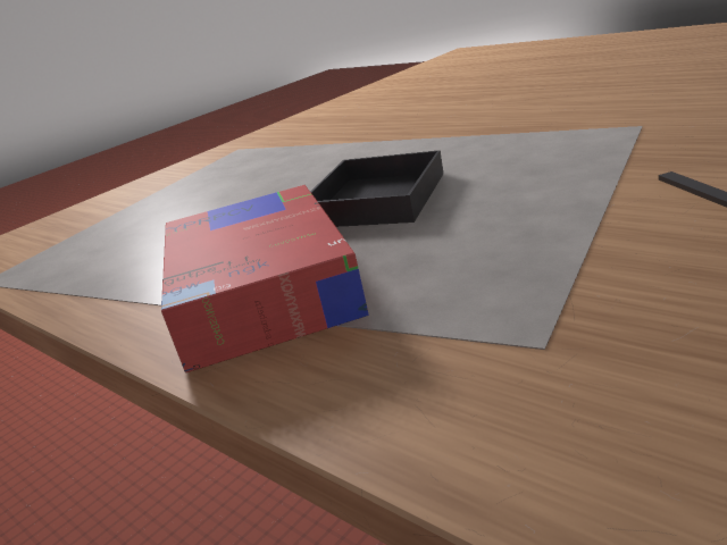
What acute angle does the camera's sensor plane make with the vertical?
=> 25°
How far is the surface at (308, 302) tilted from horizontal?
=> 90°
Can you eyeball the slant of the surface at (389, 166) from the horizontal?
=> 90°
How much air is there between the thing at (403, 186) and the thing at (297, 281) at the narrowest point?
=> 1.1 centimeters
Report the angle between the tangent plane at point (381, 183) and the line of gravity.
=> 89°
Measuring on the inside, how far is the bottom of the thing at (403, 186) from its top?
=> 2.2 centimeters
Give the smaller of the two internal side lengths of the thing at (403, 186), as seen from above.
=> 10.0 centimeters
